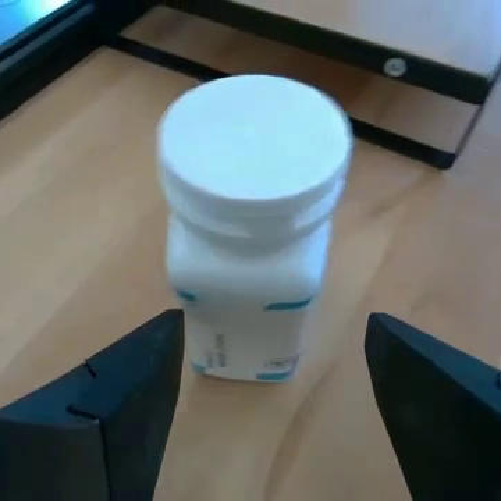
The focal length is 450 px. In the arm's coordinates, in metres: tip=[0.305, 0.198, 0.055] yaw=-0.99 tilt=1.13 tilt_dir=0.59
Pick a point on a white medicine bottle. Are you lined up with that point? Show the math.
White medicine bottle: pixel (253, 221)
Where the gripper would land if it went straight down: (277, 332)
Gap right in the image ≈ -0.005 m
Gap up in the image ≈ 0.001 m
Image right, in the arm's axes = (cos(yaw), sin(yaw)) = (cos(-0.99), sin(-0.99)) = (0.549, -0.836)
Image up, in the arm's axes = (-sin(yaw), cos(yaw)) = (0.836, 0.549)
Move = gap right × image right + gap up × image up = -0.005 × (0.549, -0.836) + 0.001 × (0.836, 0.549) = (-0.002, 0.005) m
Goal = tip + move = (0.305, 0.198) + (-0.002, 0.005) = (0.303, 0.203) m
Distance to move = √((-0.002)² + 0.005²) = 0.005 m
Lined up (within 0.02 m)? 0.005 < 0.02, so yes
